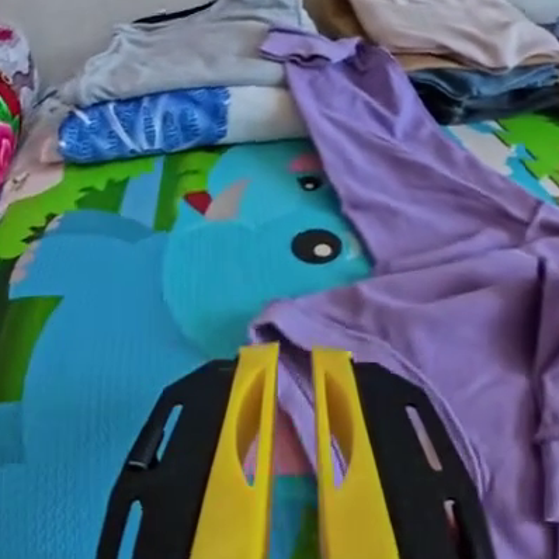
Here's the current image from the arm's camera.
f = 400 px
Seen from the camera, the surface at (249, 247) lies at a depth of 0.46 m.
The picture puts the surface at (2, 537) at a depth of 0.25 m.
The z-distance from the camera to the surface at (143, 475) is 0.07 m.
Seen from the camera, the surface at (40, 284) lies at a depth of 0.44 m.
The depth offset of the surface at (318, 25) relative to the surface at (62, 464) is 0.49 m.
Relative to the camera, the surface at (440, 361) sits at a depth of 0.33 m.
